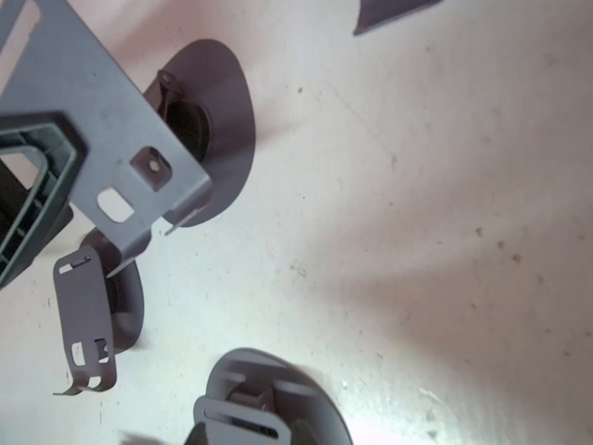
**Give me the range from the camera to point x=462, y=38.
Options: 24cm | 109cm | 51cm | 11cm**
11cm

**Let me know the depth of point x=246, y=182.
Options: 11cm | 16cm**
16cm

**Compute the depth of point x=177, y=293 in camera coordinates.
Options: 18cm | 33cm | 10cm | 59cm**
18cm

